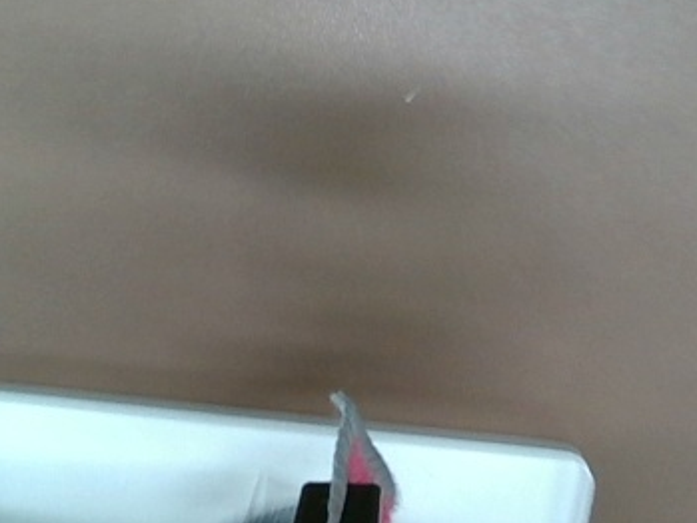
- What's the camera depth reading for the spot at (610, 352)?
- 26.9cm.
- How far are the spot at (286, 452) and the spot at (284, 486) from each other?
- 1.4cm.
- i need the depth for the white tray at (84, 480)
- 29.0cm.
